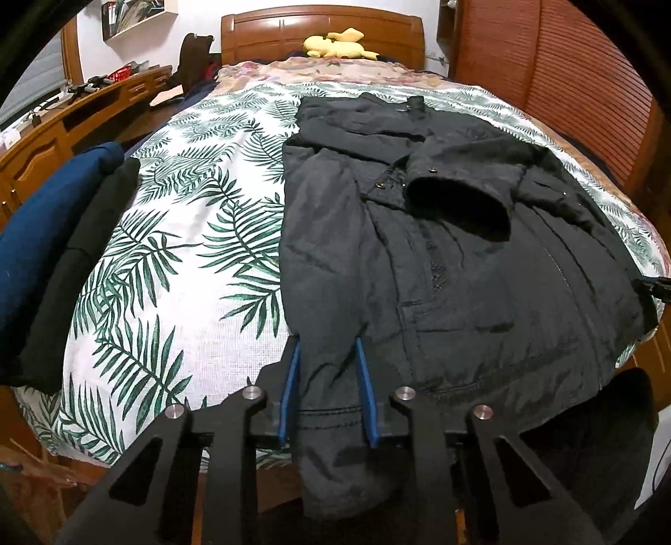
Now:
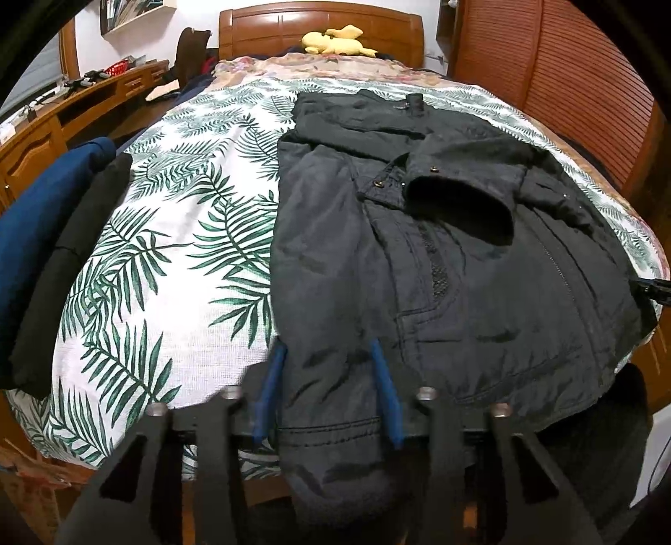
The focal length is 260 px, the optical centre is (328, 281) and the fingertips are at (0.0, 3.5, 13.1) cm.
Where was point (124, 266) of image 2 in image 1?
[136, 265]
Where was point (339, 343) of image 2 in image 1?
[344, 333]
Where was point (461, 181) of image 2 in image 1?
[459, 181]
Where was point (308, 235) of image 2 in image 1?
[313, 234]
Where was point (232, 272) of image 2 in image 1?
[241, 270]
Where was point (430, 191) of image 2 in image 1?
[429, 191]
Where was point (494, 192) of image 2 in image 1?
[491, 191]
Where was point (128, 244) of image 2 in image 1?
[139, 245]
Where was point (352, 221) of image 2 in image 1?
[355, 221]
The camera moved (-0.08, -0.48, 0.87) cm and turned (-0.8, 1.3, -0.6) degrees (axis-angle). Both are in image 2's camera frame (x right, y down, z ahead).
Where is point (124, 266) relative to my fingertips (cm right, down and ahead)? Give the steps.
Same point in image 1: (136, 265)
Lens distortion: too large to triangulate
Depth by eye ~ 15.1 cm
Right of the camera ~ -15.4 cm
Down from the camera ~ -1.1 cm
Offset = (right, down, depth) - fingertips = (-15.4, -1.1, 15.1) - (0.0, 3.5, 13.1) = (-15.4, -4.6, 2.0) cm
If I closed now, would that point be between the fingertips? no
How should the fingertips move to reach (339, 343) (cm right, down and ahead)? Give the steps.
Same point in image 1: (344, 333)
Lens distortion: small
With the camera's turn undone = (344, 333) rotated by (0.8, -1.3, 0.6) degrees = (338, 329)
Shift in y = 329 - 343 = -14 px
Pixels from centre = 329 - 281 = 48 px
Depth = (focal length * move down - pixels from centre * move ahead) / shift = (260 * (-0.48) - 48 * 0.87) / (-14) = (-124.8 - 41.76) / (-14) = -166.56 / (-14) = 11.9 cm
Right of the camera = (x - centre x) * depth / focal length = (339 - 328) * 11.9 / 260 = 0.5 cm
Down from the camera = (y - centre y) * depth / focal length = (343 - 281) * 11.9 / 260 = 2.8 cm
Offset = (right, down, depth) - fingertips = (0.5, 2.8, 11.9) - (0.0, 3.5, 13.1) = (0.5, -0.7, -1.2) cm
If I closed now, would that point be between the fingertips? yes
